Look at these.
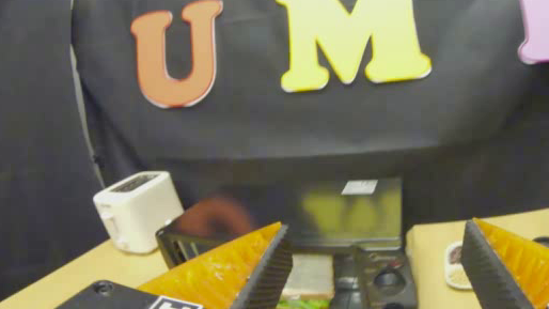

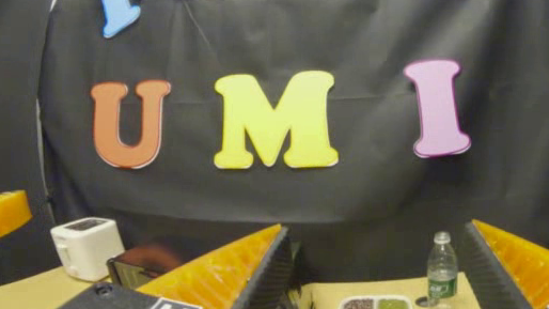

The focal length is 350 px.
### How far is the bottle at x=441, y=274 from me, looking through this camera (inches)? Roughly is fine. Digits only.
24

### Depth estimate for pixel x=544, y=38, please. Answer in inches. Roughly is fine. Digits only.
30

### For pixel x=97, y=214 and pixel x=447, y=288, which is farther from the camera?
pixel x=97, y=214

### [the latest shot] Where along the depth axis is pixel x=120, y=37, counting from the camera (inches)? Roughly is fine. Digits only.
43

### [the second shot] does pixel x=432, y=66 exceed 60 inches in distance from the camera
no

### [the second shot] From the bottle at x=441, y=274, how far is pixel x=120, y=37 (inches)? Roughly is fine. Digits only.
49

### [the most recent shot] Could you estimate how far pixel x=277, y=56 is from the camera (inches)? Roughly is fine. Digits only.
39

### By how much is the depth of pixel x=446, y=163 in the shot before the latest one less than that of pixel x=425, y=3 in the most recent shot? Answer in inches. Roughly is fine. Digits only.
6

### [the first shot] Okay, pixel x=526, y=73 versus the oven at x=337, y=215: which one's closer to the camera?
oven at x=337, y=215

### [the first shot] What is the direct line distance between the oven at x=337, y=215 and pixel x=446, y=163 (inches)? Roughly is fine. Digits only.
16

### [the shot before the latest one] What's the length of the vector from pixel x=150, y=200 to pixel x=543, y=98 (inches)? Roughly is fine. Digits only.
38

